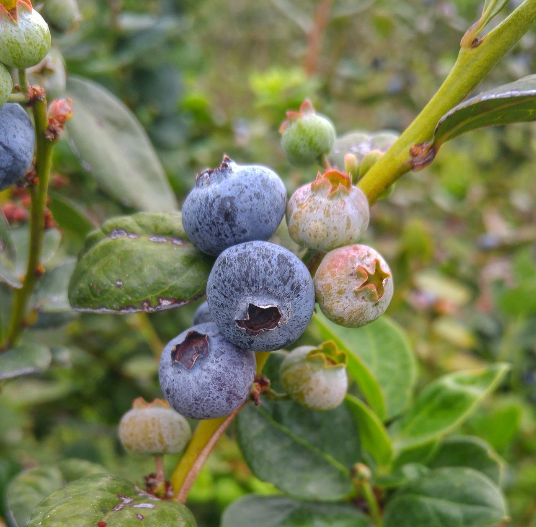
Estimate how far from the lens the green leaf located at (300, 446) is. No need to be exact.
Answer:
14 centimetres.
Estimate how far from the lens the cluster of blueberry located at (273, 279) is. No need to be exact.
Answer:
10 centimetres.
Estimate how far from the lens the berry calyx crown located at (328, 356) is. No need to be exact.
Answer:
12 centimetres.
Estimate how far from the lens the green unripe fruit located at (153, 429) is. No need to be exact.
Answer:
12 centimetres.
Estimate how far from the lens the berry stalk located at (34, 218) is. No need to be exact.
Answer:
13 centimetres.
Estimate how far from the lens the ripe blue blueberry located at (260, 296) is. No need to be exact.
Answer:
10 centimetres.
